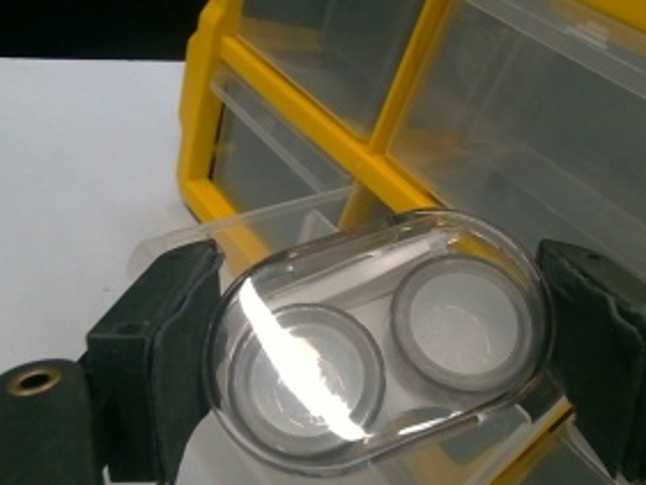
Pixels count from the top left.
Q1. When you look at this photo, can you tell me which of the two, the spot at pixel (17, 293) or the spot at pixel (51, 17), is positioned farther away from the camera that took it?
A1. the spot at pixel (51, 17)

Q2. Tell me how far into the scene the spot at pixel (293, 316) sits, measured from the camera. No need to be exact.
A2. 0.08 meters

Q3. Could you estimate how far the spot at pixel (33, 129) is from the camera? No need to be exact.
A3. 0.36 meters

Q4. Report the depth value at the spot at pixel (221, 155). No need to be exact.
A4. 0.31 meters

Q5. What is the depth value of the spot at pixel (178, 191)? No need to be exact.
A5. 0.35 meters

Q6. What's the camera depth reading for the spot at pixel (341, 164)? No need to be exact.
A6. 0.23 meters

Q7. What's the as-the-crow-flies distance from the spot at pixel (33, 129) to the spot at pixel (293, 316)? No need to be exact.
A7. 0.36 meters

